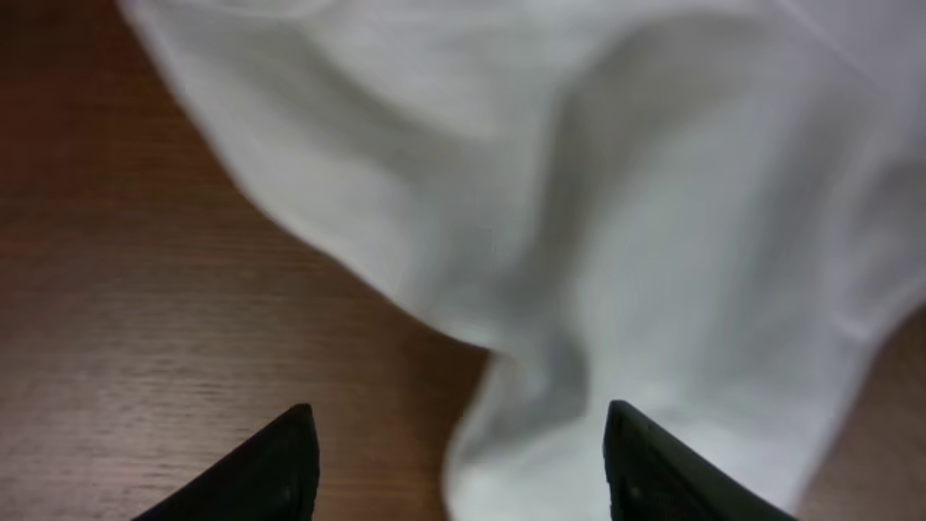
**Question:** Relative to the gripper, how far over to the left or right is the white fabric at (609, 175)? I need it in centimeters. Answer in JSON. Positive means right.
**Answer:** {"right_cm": 3.9}

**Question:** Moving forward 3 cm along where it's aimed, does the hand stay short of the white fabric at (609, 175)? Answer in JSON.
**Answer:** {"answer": true}

